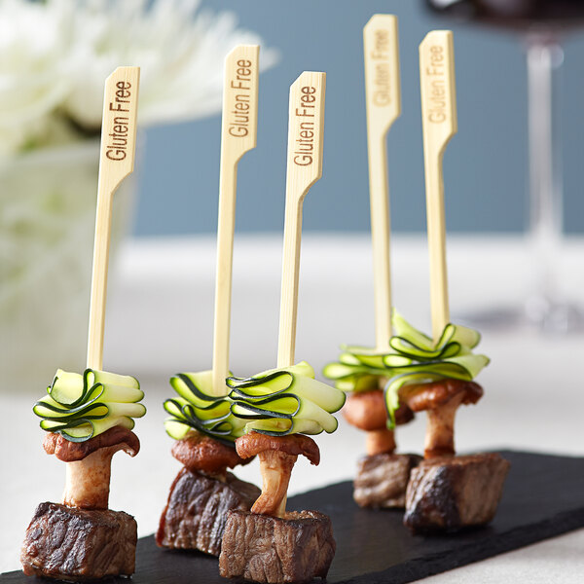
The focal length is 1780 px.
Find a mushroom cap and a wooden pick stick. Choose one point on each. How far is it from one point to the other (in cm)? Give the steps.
Mushroom cap: pixel (91, 444), depth ≈ 42.4 cm
Wooden pick stick: pixel (230, 159), depth ≈ 44.7 cm
Offset in the image plane ≈ 7.7 cm
Depth offset = 44.7 − 42.4 = 2.3 cm
Straight-line distance = √(offset in the image plane² + depth offset²) = √(7.7² + 2.3²) = 8.0 cm
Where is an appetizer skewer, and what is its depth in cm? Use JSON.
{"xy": [91, 398], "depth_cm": 42.5}
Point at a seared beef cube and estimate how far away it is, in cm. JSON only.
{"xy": [79, 543], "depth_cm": 42.2}
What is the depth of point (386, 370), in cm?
48.5
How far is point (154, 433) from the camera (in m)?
0.620
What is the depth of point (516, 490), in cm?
51.7
